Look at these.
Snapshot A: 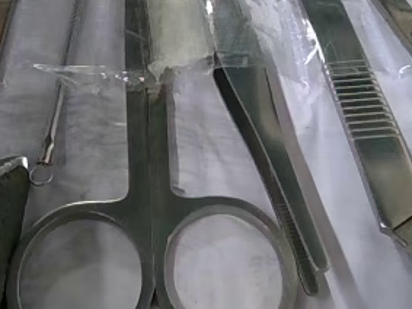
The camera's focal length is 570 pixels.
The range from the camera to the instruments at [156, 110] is 115 mm.
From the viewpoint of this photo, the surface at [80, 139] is 111 mm away.
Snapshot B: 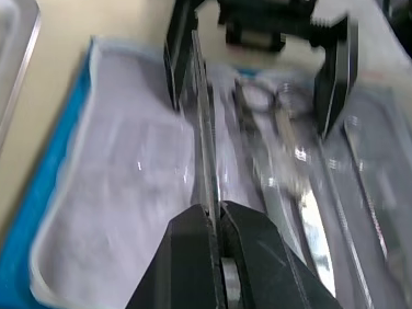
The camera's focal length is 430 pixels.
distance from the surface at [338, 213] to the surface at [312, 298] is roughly 141 mm
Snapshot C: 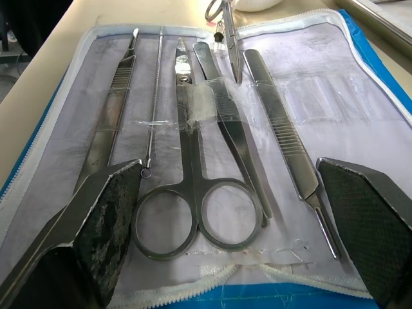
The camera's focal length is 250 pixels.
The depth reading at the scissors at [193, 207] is 93 mm.
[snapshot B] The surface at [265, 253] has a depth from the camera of 70 mm.
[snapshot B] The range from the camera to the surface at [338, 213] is 198 mm.
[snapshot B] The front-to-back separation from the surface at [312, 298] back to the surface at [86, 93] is 152 mm.
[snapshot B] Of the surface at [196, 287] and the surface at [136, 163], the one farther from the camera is the surface at [136, 163].
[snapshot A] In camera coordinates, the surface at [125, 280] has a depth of 94 mm.
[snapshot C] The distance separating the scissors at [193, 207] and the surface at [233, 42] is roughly 108 mm.
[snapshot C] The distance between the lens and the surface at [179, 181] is 101 mm.
